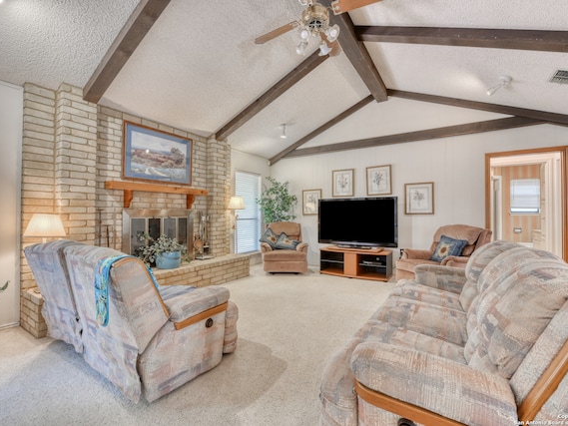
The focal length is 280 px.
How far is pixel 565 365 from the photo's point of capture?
0.77 metres

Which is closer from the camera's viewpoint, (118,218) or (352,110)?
(118,218)

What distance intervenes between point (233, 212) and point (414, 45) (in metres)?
3.88

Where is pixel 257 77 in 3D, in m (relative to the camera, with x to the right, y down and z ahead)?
(-0.38, -1.87, 3.80)

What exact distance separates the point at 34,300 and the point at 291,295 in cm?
275

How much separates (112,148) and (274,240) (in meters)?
3.02

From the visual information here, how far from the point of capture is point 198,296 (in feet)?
6.21

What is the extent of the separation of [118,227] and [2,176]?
1.27 meters

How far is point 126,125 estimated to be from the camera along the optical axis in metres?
3.79

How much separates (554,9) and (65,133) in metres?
4.63

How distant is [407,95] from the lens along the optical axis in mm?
4505

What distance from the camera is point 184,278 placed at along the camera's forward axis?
150 inches

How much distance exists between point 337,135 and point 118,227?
4255 mm

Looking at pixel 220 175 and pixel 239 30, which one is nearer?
pixel 239 30

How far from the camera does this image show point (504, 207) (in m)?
7.09

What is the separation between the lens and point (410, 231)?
5.06 metres

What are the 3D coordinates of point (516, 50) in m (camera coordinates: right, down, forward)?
(2.26, -1.59, 2.73)

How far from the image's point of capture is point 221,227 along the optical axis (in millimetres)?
5082

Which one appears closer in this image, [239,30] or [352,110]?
[239,30]

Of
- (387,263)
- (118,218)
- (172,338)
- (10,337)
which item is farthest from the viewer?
(387,263)

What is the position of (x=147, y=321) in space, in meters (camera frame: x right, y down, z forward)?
(-0.78, 0.62, 1.55)

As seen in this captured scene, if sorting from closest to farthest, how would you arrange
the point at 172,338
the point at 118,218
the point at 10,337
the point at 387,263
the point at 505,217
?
the point at 172,338, the point at 10,337, the point at 118,218, the point at 387,263, the point at 505,217

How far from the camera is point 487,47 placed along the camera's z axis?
2.68 m
